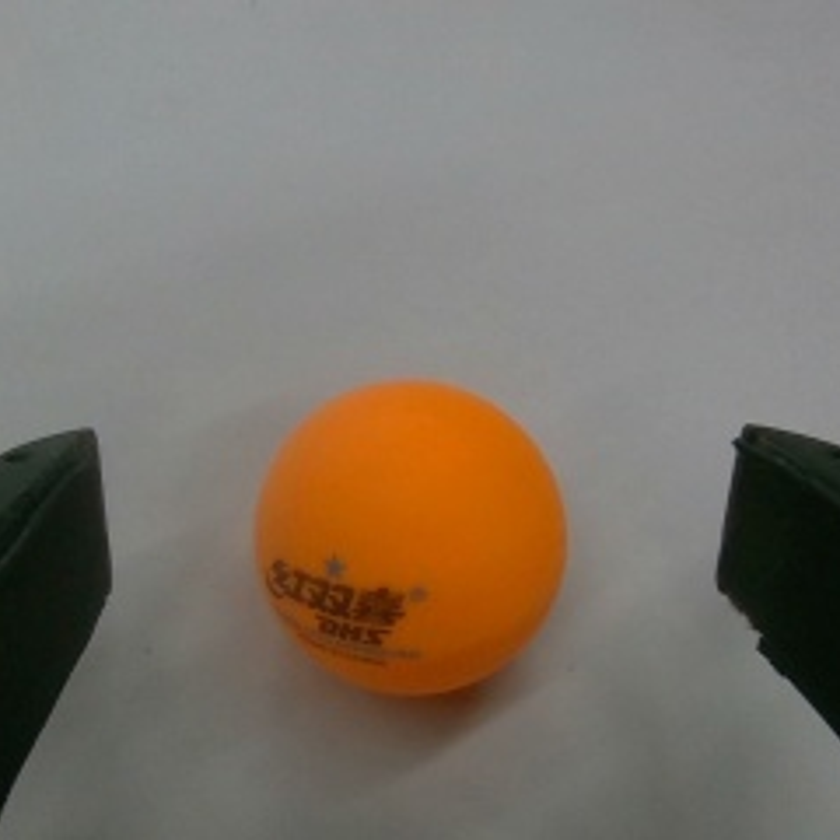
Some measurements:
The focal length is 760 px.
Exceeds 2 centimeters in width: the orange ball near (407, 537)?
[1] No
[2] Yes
[2]
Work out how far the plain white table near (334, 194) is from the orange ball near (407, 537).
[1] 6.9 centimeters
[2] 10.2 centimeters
[2]
